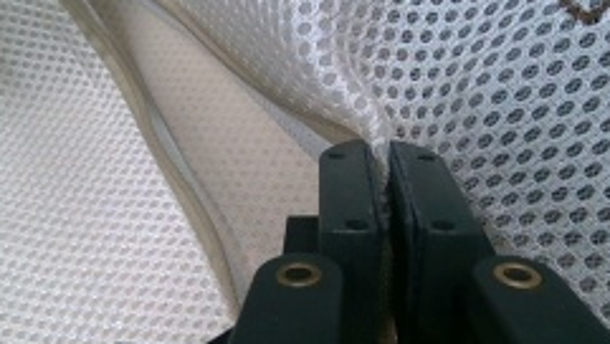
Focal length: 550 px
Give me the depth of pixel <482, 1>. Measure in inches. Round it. 6
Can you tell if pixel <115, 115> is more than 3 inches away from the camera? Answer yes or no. yes
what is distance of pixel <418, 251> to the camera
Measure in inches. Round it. 3
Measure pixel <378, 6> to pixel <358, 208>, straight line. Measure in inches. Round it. 3
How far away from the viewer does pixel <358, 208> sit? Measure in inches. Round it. 3
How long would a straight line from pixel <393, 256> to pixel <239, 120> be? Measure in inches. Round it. 4
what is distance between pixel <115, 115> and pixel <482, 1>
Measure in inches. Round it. 5
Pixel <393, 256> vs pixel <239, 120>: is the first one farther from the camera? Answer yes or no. no
